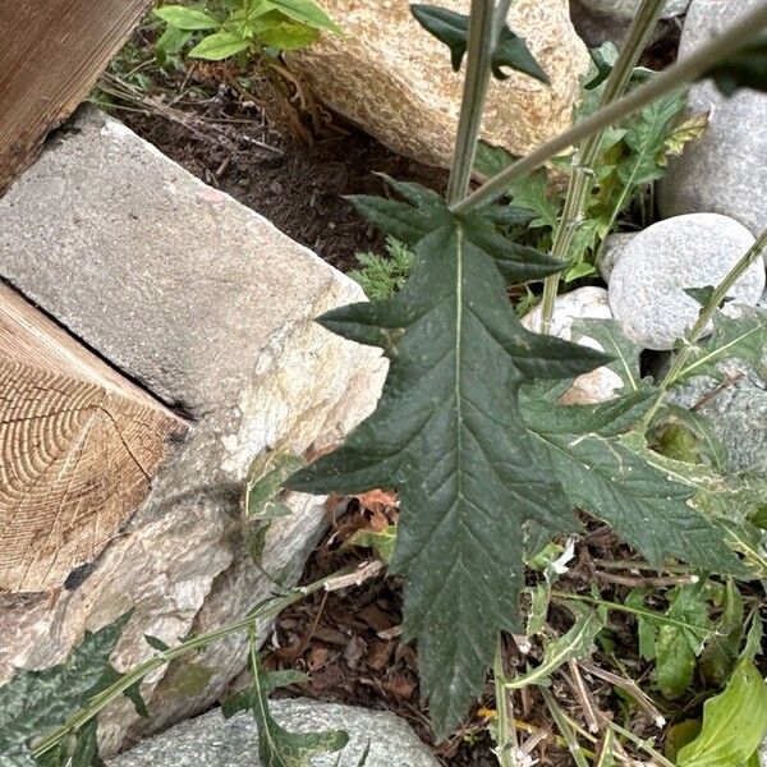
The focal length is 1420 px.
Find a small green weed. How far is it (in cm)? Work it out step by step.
Pixel: (384, 270)
Edges: (362, 288), (408, 248)
Size in the image = sqrt((408 - 362)^2 + (288 - 248)^2) = 61 px
Real size: about 3.1 cm
Distance = focal length * real size / size in the image = 1420 * 3.1 / 61 = 72.2 cm
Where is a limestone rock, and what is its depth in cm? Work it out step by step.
Pixel: (676, 272)
Edges: (615, 317), (747, 229)
Size in the image = sqrt((747 - 615)^2 + (317 - 229)^2) = 159 px
Real size: about 8.1 cm
Distance = focal length * real size / size in the image = 1420 * 8.1 / 159 = 72.3 cm
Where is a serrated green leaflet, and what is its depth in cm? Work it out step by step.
Pixel: (454, 451)
Edges: (450, 217), (454, 724)
Size in the image = sqrt((454 - 450)^2 + (724 - 217)^2) = 507 px
Real size: about 14.9 cm
Distance = focal length * real size / size in the image = 1420 * 14.9 / 507 = 41.7 cm
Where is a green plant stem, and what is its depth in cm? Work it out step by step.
Pixel: (170, 657)
Edges: (32, 749), (349, 568)
Size in the image = sqrt((349 - 32)^2 + (749 - 568)^2) = 365 px
Real size: about 13.3 cm
Distance = focal length * real size / size in the image = 1420 * 13.3 / 365 = 51.7 cm
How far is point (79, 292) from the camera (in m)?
0.584
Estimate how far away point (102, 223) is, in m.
0.600
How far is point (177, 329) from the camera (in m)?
0.580
